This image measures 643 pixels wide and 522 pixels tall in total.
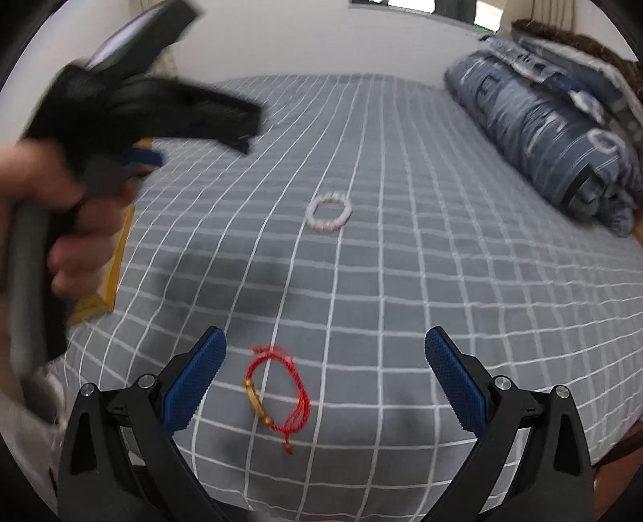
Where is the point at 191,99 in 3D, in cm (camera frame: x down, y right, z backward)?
(-8.1, -6.9, -9.0)

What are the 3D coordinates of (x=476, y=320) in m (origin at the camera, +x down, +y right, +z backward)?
(0.064, 0.159, -0.227)

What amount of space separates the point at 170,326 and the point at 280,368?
0.130 m

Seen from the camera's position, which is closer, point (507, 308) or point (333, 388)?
point (333, 388)

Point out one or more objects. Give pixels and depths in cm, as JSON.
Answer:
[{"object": "gold tube", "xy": [257, 403], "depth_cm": 17.1}]

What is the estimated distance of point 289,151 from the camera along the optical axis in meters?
0.483

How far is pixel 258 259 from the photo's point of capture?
0.910ft

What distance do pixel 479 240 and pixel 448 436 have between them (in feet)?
0.839

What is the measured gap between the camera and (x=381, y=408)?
0.571ft

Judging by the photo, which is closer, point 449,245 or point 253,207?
point 449,245

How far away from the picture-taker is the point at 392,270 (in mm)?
271

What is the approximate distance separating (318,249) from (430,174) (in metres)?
0.294

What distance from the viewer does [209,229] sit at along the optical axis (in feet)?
1.018

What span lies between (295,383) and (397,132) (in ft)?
2.098

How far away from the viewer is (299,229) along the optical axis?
0.309 m

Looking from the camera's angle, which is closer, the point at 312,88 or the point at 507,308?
the point at 507,308

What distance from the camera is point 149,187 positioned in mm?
404

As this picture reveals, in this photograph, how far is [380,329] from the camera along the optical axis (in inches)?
8.96
